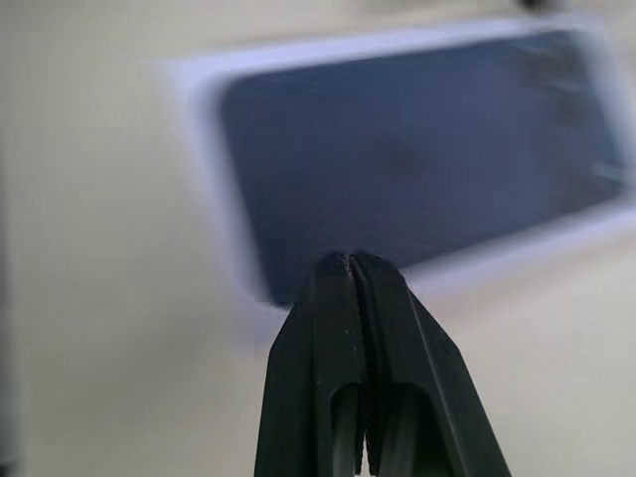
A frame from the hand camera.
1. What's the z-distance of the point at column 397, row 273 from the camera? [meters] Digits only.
0.078
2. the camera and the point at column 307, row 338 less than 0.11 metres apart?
Yes
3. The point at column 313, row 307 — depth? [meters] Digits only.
0.070
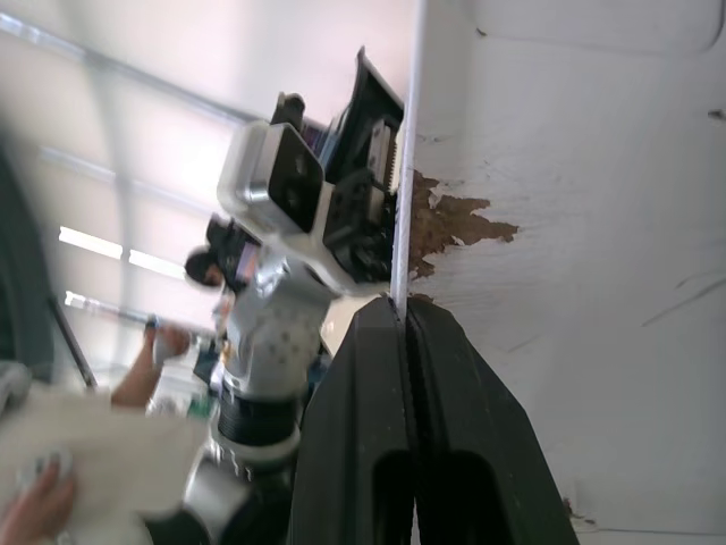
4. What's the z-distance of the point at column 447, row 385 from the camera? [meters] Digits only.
0.067
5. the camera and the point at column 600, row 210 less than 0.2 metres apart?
Yes
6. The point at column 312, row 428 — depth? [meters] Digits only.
0.063
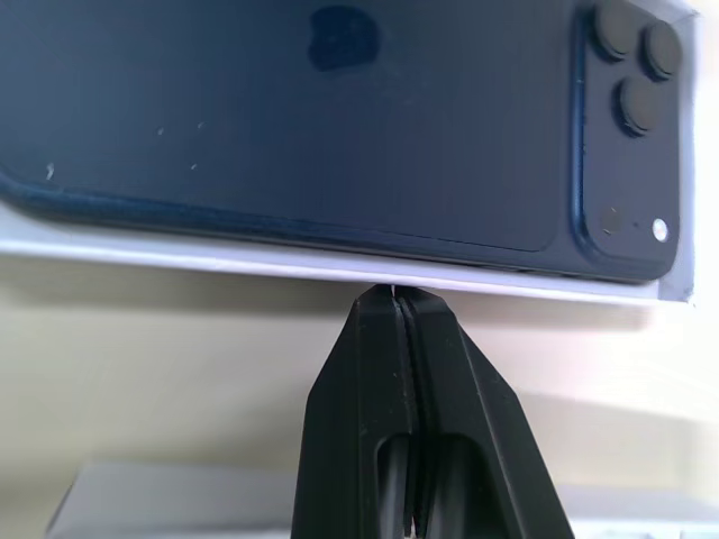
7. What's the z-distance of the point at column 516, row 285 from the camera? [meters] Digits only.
0.110
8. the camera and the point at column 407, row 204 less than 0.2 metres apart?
Yes
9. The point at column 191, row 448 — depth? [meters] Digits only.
0.097
